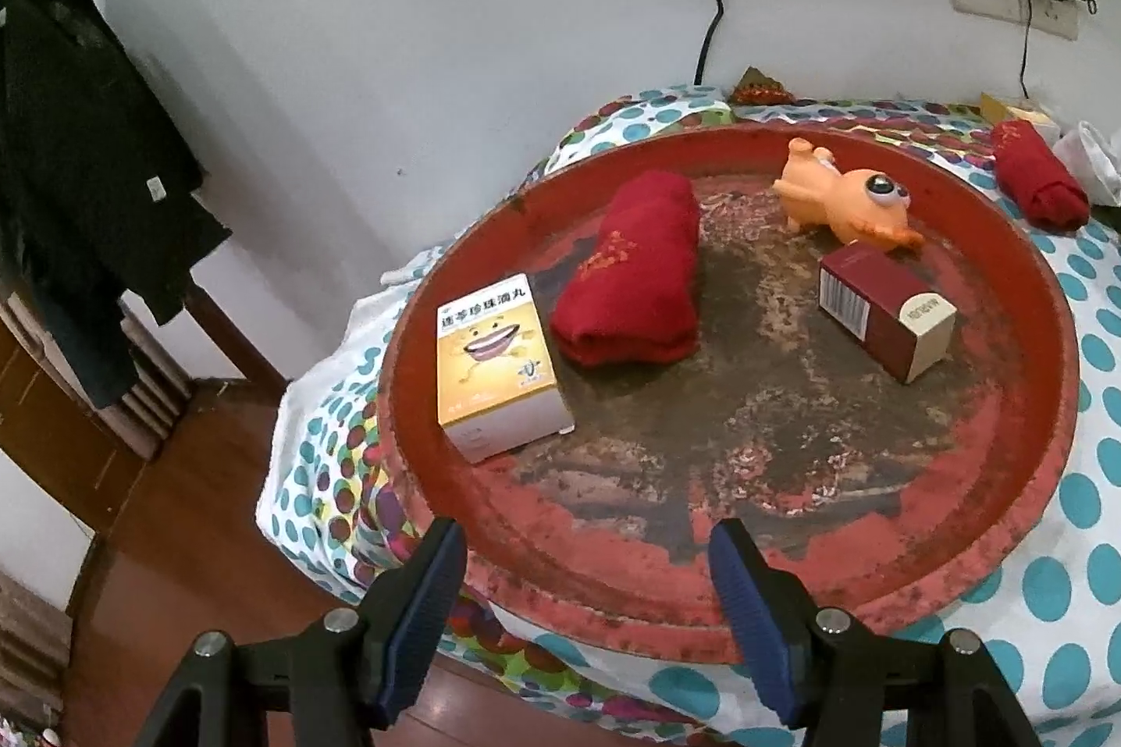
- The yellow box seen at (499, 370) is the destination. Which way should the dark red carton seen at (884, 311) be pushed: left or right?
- left
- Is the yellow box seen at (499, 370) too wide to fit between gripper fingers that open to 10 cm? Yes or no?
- no
